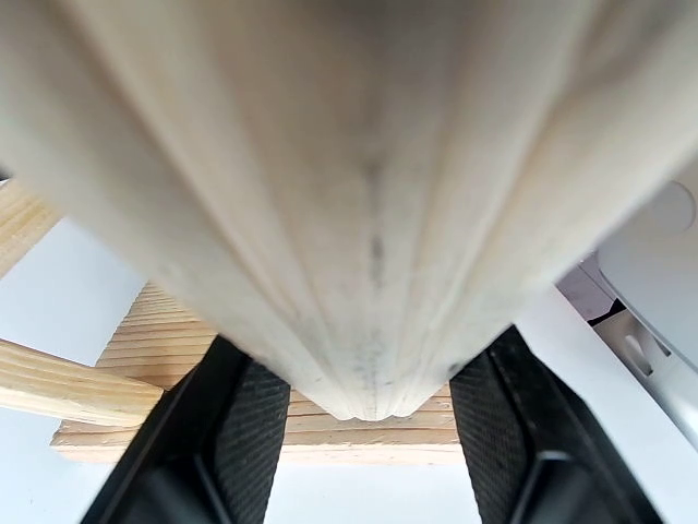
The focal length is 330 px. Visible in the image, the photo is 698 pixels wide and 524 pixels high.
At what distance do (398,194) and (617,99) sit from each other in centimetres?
2.2

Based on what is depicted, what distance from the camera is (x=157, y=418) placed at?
0.054 metres

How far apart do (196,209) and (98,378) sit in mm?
150

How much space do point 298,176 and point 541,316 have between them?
0.220 metres

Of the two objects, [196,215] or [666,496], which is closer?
[196,215]

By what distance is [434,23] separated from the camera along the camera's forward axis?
0.083ft

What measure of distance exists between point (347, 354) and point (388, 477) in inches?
4.93

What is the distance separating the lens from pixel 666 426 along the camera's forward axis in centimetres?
16.3

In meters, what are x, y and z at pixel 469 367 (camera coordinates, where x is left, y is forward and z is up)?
(-0.023, 0.071, -0.018)

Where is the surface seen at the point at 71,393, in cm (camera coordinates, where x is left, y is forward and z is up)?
(11.4, 13.0, -4.3)

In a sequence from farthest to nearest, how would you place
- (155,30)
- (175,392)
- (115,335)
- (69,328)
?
(69,328)
(115,335)
(175,392)
(155,30)

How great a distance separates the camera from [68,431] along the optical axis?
175 mm

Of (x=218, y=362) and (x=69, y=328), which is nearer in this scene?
(x=218, y=362)

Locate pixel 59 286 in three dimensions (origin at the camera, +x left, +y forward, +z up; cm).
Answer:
(26.7, 29.2, -0.2)

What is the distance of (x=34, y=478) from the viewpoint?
18.6 cm

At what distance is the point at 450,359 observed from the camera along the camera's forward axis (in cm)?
6.8

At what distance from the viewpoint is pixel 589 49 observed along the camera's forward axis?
0.028 m

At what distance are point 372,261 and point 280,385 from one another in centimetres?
4.3

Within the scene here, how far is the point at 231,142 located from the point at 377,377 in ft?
0.170

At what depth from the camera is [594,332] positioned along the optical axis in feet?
0.665

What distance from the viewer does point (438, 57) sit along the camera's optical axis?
0.089 feet

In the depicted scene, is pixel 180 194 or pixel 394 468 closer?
pixel 180 194

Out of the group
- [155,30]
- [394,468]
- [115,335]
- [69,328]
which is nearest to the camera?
[155,30]
